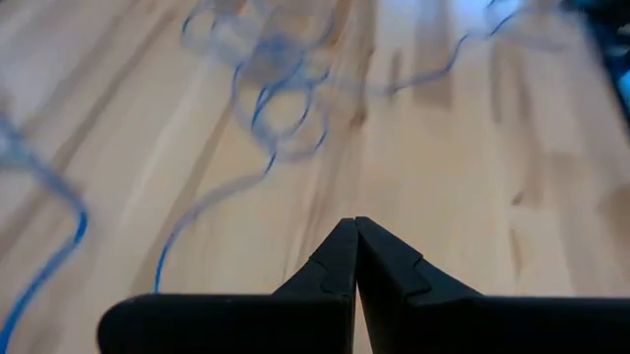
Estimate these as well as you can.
I need to know which of the point at 511,117 and the point at 560,241 is farther from the camera.

point at 511,117

What's the distance to the point at 318,107 from the camera position (inches)?

12.7

How far back from the lens is the point at 535,229 (inches)?

10.8

please estimate depth for the point at 263,140
I need it in inches.

11.7

Of the point at 223,193 and the point at 511,152, which has the smaller depth?

point at 223,193

